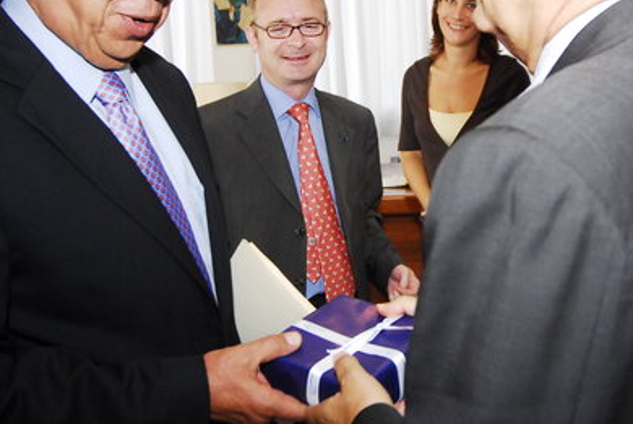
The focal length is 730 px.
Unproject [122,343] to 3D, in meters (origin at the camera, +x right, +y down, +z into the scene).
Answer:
(-0.28, 0.19, 1.13)

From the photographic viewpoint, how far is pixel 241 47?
568cm

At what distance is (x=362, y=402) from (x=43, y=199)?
0.51m

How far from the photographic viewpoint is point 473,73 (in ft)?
9.66

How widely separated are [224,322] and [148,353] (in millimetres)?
203

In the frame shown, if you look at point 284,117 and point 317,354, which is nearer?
point 317,354

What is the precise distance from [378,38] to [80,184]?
512 cm

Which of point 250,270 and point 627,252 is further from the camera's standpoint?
point 250,270

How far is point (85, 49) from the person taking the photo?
116cm

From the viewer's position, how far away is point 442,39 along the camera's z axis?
300cm

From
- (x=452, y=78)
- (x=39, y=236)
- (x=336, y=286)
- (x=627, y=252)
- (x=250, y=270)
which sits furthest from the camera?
(x=452, y=78)

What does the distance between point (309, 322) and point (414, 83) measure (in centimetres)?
210

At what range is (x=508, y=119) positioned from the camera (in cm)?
59

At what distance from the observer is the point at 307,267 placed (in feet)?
6.41

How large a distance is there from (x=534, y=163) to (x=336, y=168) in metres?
1.51

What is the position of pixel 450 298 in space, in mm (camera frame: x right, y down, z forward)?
(116, 74, 620)

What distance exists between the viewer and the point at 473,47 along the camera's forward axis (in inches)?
115

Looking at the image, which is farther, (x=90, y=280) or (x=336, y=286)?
(x=336, y=286)

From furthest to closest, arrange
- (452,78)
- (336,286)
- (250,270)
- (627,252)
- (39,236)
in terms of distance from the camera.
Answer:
(452,78), (336,286), (250,270), (39,236), (627,252)

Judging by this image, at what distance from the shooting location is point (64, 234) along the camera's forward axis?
1.05m

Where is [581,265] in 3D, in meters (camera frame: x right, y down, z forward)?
(0.21, 0.04, 0.55)

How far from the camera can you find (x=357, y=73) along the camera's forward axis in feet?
19.6

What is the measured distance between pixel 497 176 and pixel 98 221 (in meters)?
0.68
